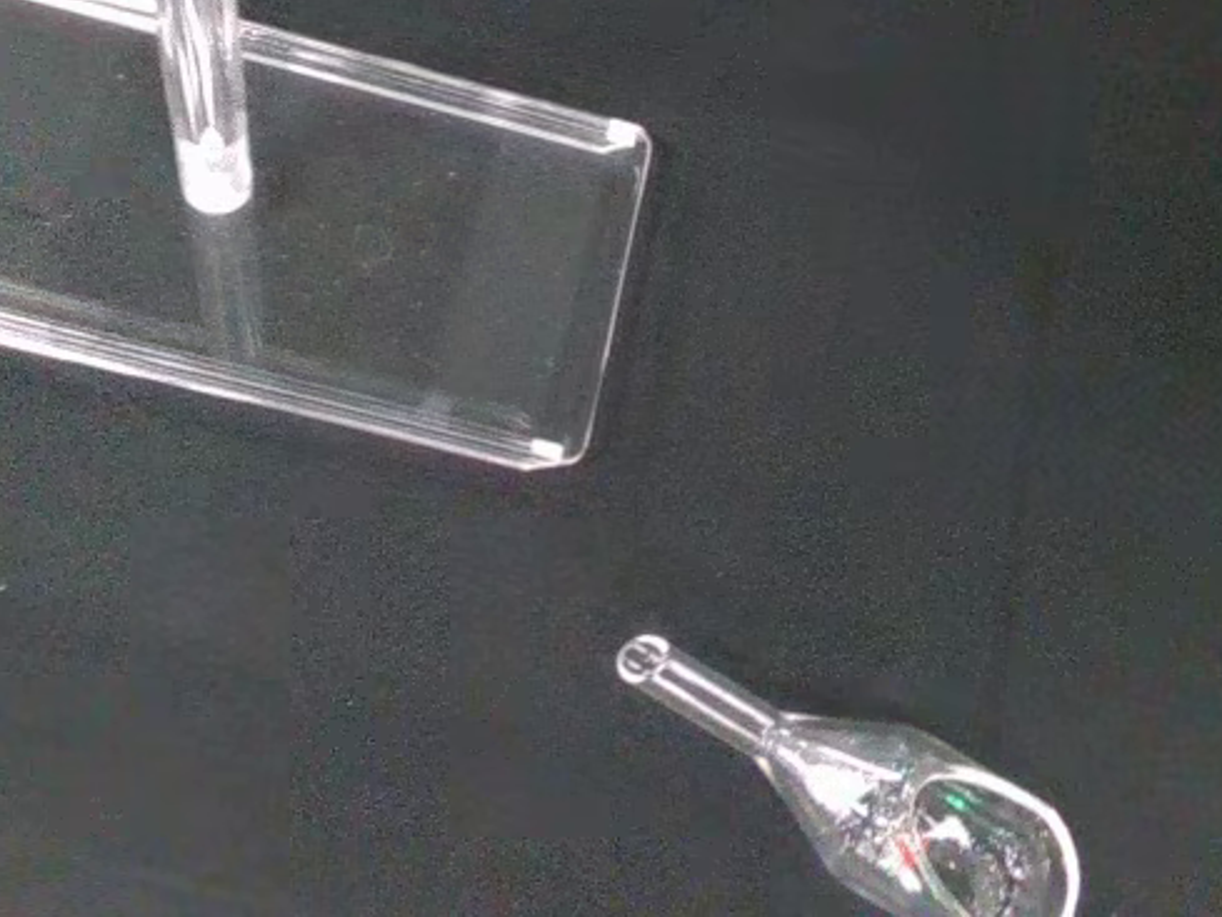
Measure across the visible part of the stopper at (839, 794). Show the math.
Real size ≈ 3.0 cm
Endpoints: (811, 843), (882, 723)
Size in pixels = √((882 - 811)² + (843 - 723)²) = 139 px
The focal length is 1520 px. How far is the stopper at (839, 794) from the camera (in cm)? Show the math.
Depth = focal length × real size / size in pixels = 1520 × 3.0 / 139 = 32.8 cm
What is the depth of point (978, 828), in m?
0.328
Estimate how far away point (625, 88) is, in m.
0.411
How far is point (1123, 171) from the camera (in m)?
0.430
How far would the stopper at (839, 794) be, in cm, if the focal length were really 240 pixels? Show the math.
Depth = focal length × real size / size in pixels = 240 × 3.0 / 139 = 5.2 cm
